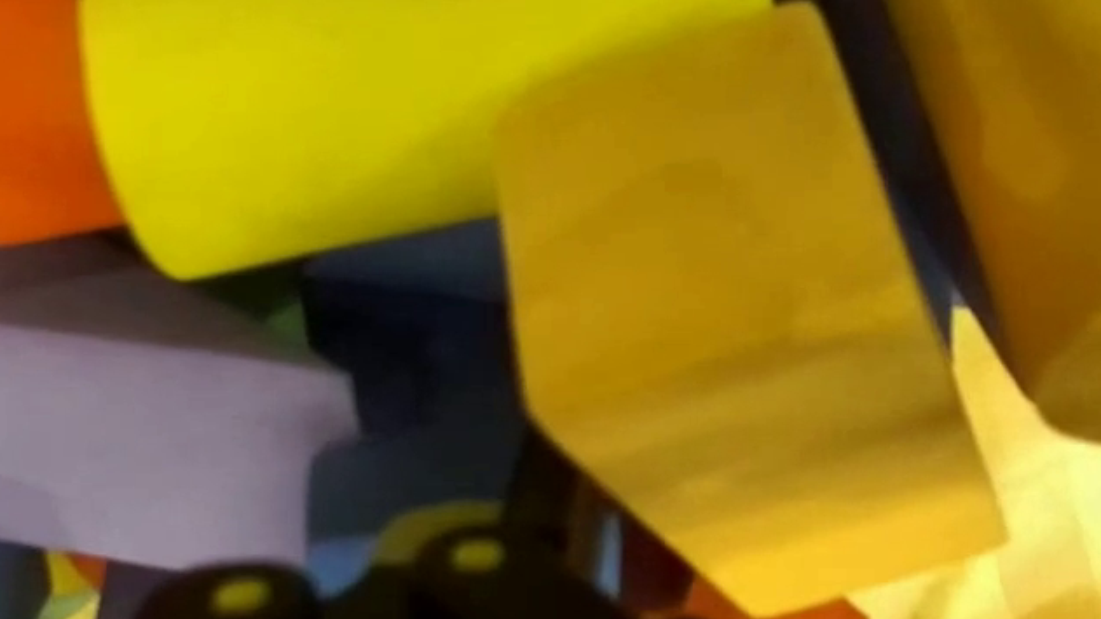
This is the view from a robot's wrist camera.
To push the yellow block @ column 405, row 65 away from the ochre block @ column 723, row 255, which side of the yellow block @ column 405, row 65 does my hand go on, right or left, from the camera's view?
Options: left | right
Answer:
right
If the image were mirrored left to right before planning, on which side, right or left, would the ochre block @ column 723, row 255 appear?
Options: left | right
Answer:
left
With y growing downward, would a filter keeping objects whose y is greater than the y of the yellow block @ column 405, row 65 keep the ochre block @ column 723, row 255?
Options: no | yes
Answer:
yes
